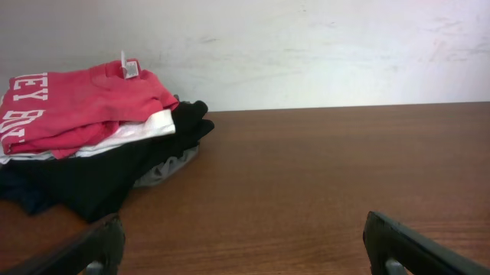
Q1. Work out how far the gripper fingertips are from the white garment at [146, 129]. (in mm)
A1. 298 mm

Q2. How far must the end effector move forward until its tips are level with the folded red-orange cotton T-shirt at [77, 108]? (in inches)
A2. 10.0 in

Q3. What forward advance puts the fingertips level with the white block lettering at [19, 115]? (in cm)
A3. 23.4 cm

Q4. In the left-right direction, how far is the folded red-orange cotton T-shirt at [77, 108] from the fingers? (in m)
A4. Left by 0.233 m

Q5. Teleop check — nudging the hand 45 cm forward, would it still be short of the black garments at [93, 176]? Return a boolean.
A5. False

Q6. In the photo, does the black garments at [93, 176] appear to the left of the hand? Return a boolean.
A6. True

